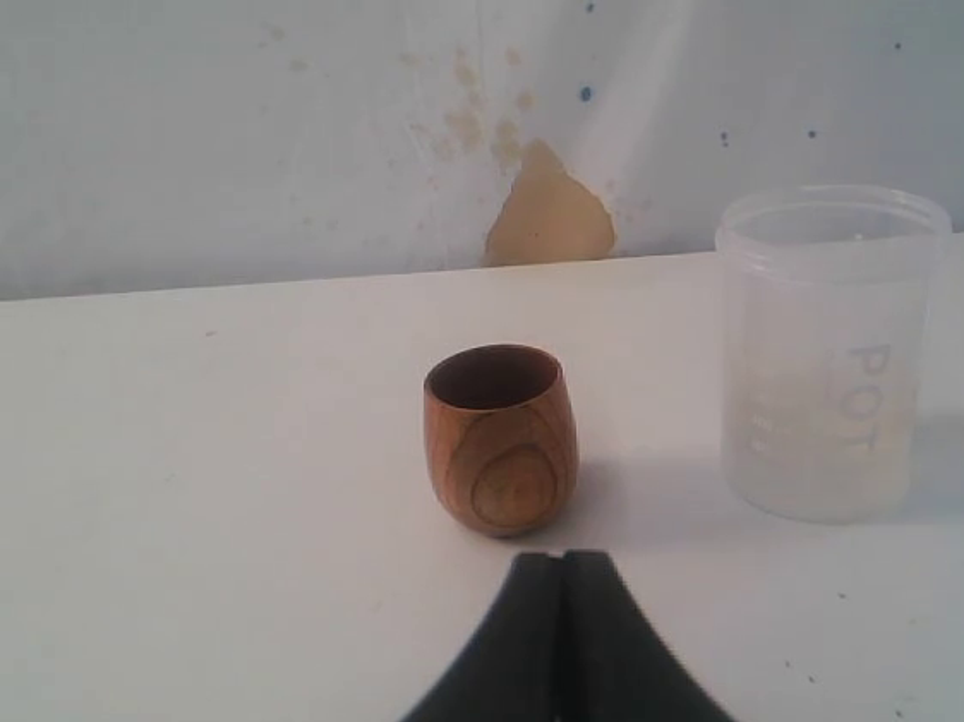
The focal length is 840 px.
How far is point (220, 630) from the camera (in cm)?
36.9
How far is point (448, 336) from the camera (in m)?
0.606
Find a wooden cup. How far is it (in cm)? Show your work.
Location: (498, 410)
Endpoints: (491, 347), (510, 535)
Size in the image = sqrt((510 - 491)^2 + (535 - 347)^2) = 189 px
True size ≈ 9.1 cm
Distance from the camera = focal length * true size / size in the image = 840 * 9.1 / 189 = 40.4 cm
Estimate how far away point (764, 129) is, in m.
0.690
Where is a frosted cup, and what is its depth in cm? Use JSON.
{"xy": [829, 264], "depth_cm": 34.8}
